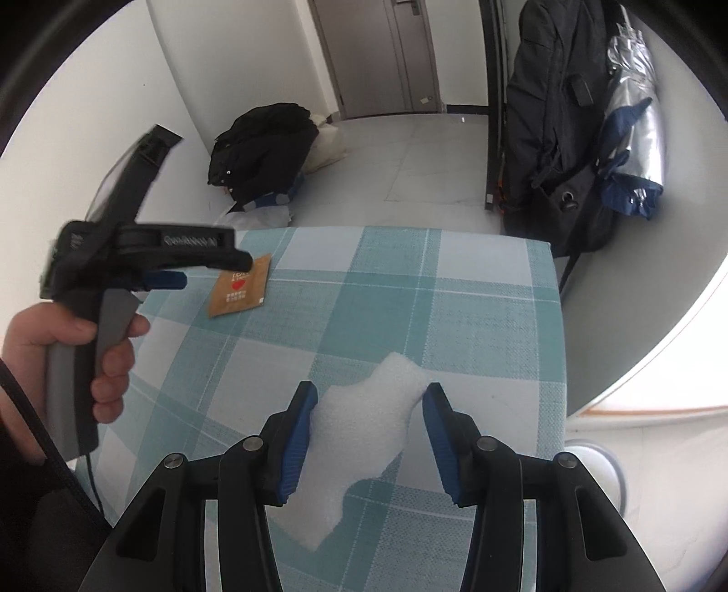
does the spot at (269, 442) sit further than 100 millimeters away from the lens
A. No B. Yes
A

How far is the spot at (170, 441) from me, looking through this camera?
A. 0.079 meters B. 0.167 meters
B

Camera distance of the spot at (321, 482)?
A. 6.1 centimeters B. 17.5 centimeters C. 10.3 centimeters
C

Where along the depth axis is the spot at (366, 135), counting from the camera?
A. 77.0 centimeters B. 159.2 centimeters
B

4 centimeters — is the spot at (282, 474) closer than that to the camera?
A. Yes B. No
B

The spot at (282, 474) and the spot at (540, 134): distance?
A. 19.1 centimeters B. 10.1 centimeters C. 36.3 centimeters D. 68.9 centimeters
C

